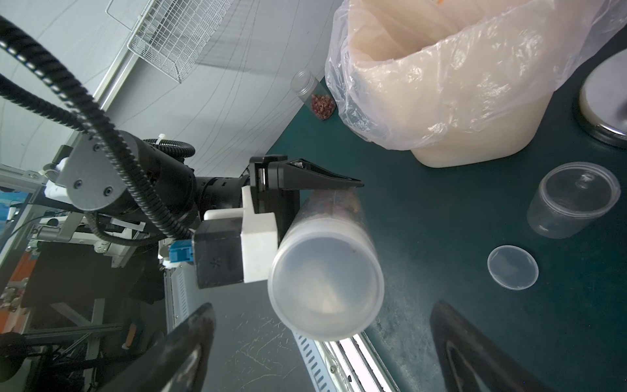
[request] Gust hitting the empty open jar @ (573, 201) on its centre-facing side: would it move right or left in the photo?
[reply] Right
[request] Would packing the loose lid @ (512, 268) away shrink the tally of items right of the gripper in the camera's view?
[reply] Yes
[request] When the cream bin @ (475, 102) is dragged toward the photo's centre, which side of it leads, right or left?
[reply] Left
